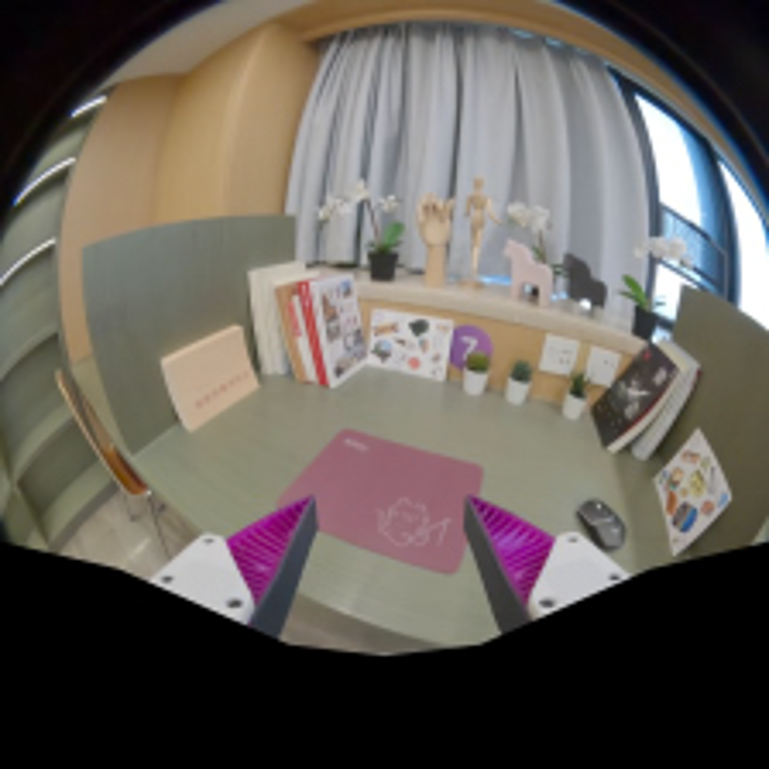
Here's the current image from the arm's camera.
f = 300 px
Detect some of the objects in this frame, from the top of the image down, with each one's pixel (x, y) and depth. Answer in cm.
1. wooden mannequin figure: [478, 211]; 71.1 cm
2. wooden mannequin figure: [434, 217]; 66.3 cm
3. white orchid plant: [530, 217]; 64.7 cm
4. white orchid plant: [389, 238]; 75.3 cm
5. pink horse figurine: [526, 269]; 64.8 cm
6. book: [286, 293]; 62.9 cm
7. book: [338, 310]; 68.3 cm
8. book: [266, 324]; 67.8 cm
9. purple round sign: [465, 341]; 70.3 cm
10. book: [399, 341]; 75.8 cm
11. small potted plant: [475, 365]; 67.2 cm
12. small potted plant: [520, 379]; 65.7 cm
13. small potted plant: [575, 399]; 57.9 cm
14. pink desk mat: [403, 502]; 39.7 cm
15. black computer mouse: [602, 523]; 30.7 cm

